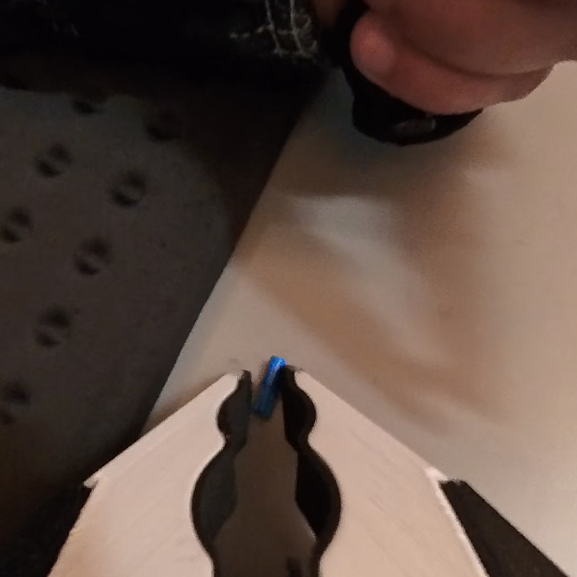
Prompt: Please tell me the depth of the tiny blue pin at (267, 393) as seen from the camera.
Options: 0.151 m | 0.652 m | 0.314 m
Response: 0.151 m

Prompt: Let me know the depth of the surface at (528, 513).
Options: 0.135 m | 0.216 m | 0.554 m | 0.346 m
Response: 0.135 m

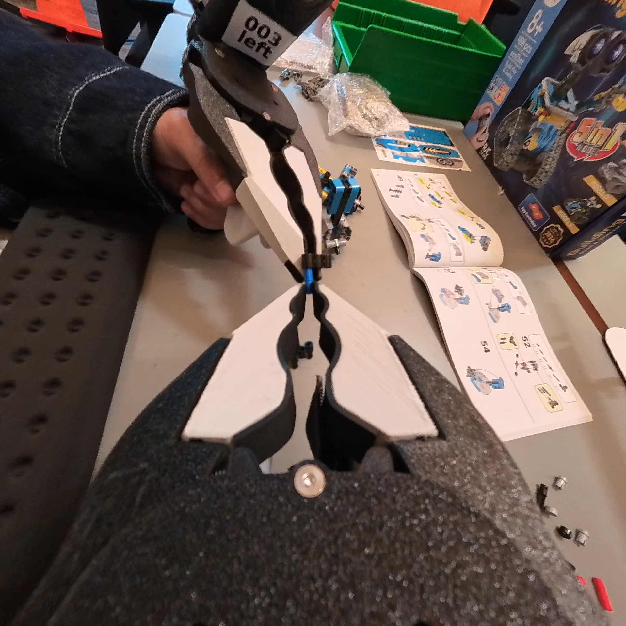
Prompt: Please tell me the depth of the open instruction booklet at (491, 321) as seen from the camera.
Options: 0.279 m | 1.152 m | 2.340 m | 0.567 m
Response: 0.279 m

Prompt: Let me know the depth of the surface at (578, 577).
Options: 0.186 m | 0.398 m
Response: 0.186 m

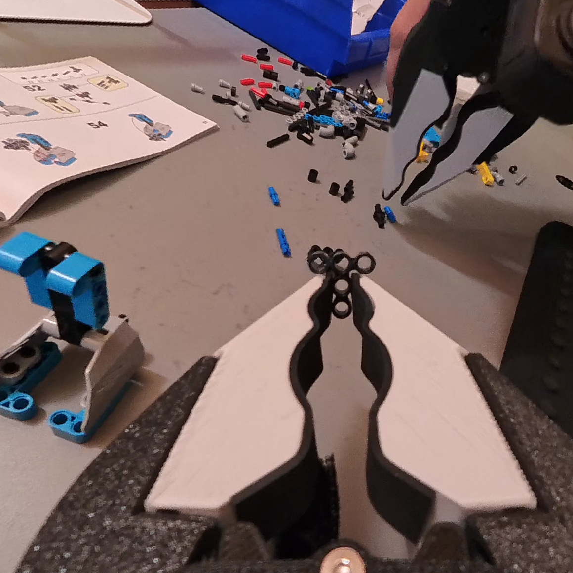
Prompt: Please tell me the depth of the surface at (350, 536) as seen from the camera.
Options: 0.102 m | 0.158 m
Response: 0.158 m

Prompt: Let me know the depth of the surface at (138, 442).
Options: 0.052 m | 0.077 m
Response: 0.077 m

